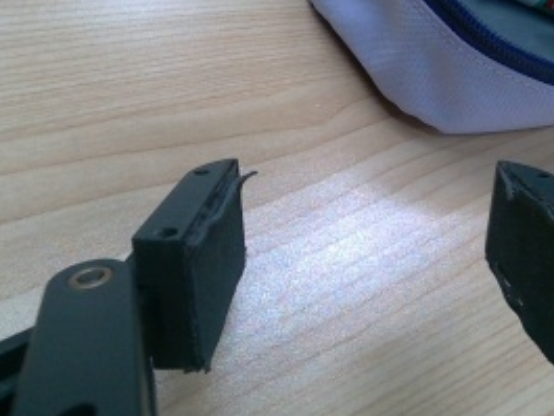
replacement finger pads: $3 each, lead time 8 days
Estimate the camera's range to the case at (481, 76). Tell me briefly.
Somewhere near 12.9 centimeters.
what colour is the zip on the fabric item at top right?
dark blue
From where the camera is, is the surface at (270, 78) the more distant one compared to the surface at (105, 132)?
yes
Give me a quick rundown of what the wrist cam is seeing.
Two dark gripper fingers are open over a light wooden surface, with nothing between them except a bright patch of glare. Part of a pale fabric pouch or bag with a dark blue zip shows at the top right.
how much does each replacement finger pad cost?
$3
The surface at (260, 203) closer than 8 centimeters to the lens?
no
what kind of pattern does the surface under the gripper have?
wood grain
